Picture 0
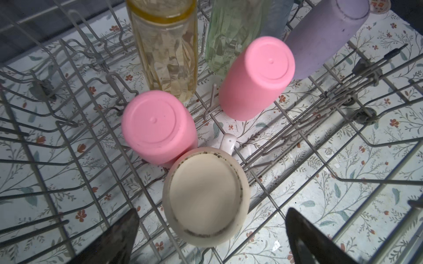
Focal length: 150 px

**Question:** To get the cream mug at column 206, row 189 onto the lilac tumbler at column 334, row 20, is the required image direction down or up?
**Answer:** up

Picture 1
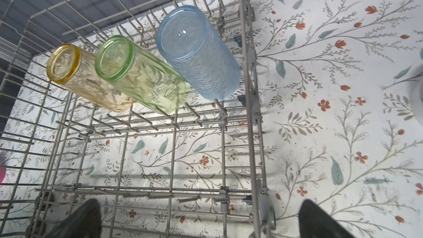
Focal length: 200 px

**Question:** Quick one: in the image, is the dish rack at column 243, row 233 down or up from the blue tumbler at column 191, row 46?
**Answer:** down

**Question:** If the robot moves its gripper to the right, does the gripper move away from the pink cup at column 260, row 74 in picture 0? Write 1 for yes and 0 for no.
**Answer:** 0

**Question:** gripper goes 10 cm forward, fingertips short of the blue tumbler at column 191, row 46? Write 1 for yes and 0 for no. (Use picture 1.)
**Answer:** 1

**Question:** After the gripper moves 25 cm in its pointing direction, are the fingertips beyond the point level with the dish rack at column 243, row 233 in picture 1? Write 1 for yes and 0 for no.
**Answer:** 1

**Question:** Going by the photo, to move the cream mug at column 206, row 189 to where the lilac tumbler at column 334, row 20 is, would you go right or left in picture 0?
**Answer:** right

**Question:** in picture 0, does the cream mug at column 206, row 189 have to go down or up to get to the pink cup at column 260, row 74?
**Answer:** up

